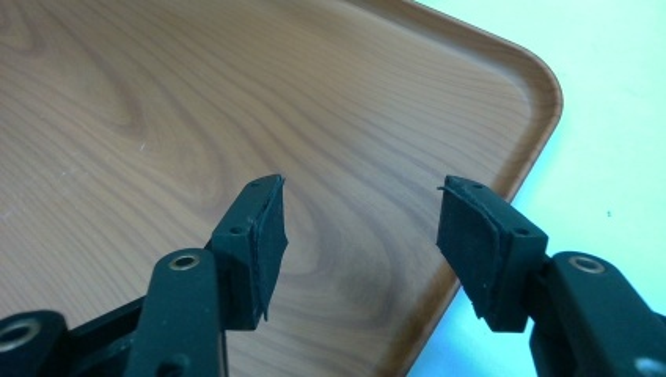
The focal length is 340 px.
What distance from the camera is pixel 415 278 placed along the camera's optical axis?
134 millimetres

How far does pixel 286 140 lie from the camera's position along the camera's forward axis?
0.166 meters

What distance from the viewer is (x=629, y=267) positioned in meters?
0.132

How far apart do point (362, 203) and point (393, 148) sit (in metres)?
0.031

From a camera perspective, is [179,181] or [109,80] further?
[109,80]

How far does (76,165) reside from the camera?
0.169m

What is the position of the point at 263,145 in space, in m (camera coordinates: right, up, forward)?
(-0.034, 0.021, 0.166)

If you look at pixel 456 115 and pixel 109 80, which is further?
pixel 109 80

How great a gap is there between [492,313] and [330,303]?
68 mm

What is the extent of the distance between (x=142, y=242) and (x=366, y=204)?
0.328ft

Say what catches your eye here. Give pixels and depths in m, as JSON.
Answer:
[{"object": "tray", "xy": [157, 101], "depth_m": 0.183}]

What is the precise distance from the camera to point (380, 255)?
0.455ft

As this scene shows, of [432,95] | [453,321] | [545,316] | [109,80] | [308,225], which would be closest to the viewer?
[545,316]

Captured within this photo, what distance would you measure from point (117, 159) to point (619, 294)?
194 millimetres

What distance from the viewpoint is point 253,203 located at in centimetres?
8.5

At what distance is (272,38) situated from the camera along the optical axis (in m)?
0.196

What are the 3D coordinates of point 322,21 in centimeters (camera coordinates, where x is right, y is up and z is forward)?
(-0.6, 9.8, 19.9)

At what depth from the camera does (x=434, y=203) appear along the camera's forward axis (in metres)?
0.146
